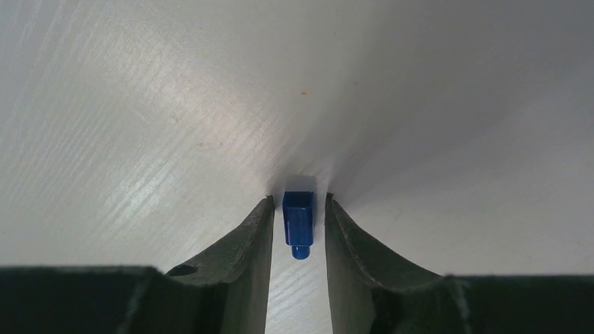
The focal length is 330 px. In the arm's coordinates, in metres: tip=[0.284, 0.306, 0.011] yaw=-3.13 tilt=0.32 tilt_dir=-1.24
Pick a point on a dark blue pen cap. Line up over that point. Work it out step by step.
Dark blue pen cap: at (298, 200)
Spot straight below the gripper: (298, 203)
Gap right in the image ≈ 0.000 m
Gap up in the image ≈ 0.005 m
Image right, in the arm's axes = (cos(yaw), sin(yaw)) = (cos(-3.13), sin(-3.13)) = (-1.000, -0.012)
Image up, in the arm's axes = (-sin(yaw), cos(yaw)) = (0.012, -1.000)
Move = gap right * image right + gap up * image up = 0.000 * (-1.000, -0.012) + 0.005 * (0.012, -1.000) = (0.000, -0.005) m
Goal = tip + move = (0.284, 0.306) + (0.000, -0.005) = (0.284, 0.301) m
Length of the move = sqrt(0.000^2 + (-0.005)^2) = 0.005 m
Lined up to begin with (within 0.02 m)? 0.005 < 0.02, so yes
